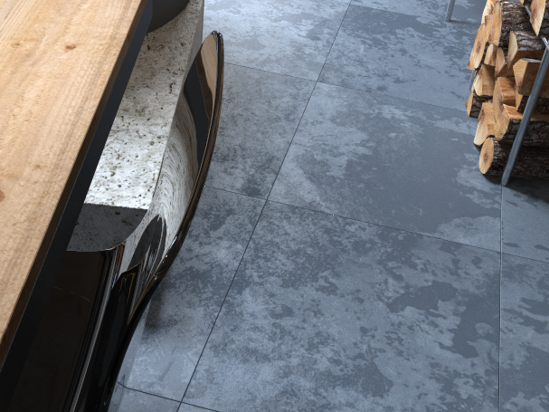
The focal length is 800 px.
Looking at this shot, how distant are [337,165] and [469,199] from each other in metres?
0.37

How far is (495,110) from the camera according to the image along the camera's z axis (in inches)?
90.8

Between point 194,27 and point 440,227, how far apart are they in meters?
0.88

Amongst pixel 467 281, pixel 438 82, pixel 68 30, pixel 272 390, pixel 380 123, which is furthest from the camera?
pixel 438 82

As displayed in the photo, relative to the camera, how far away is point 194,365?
1588 mm

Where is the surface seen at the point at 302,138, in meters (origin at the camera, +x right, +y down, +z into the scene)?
(0.08, -0.20, 2.34)

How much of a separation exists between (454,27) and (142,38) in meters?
2.11

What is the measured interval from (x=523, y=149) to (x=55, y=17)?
150 centimetres

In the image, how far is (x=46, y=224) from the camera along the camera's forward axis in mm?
757

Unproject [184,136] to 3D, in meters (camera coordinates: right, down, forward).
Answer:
(-0.10, -0.07, 0.87)

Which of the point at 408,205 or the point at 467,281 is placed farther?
the point at 408,205

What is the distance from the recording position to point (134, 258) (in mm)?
1088

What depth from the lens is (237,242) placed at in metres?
1.92

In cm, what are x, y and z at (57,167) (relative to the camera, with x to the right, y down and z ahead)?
(-23, -4, 83)

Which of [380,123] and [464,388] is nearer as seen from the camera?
[464,388]

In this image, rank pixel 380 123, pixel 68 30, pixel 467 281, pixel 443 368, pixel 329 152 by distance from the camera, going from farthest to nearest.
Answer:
pixel 380 123 → pixel 329 152 → pixel 467 281 → pixel 443 368 → pixel 68 30

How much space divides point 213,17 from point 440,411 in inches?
72.8

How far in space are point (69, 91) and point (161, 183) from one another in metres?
0.16

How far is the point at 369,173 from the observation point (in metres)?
2.22

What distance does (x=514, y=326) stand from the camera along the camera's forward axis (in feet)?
5.85

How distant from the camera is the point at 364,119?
8.09 feet

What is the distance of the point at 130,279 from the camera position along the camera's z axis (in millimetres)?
1060

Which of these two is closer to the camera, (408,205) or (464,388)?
(464,388)
